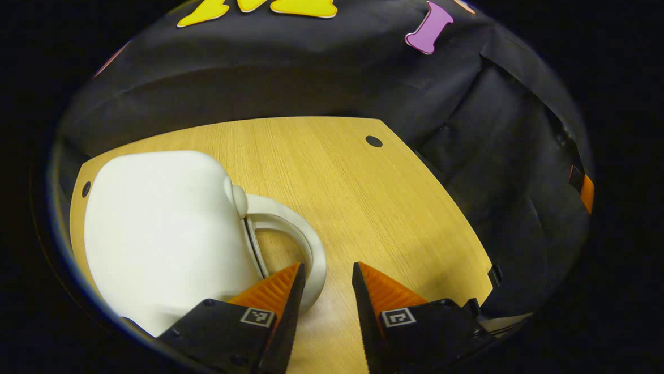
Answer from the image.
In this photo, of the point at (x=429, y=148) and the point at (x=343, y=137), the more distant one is the point at (x=429, y=148).
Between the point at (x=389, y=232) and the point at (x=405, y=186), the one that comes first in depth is the point at (x=389, y=232).
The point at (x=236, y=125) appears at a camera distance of 38.4 cm.
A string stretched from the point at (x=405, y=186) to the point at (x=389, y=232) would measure 15.3 cm.
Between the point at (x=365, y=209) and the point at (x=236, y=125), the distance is 38.2 cm.
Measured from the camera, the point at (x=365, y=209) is 32.8 cm away.
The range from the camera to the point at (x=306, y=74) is 35.7 cm.
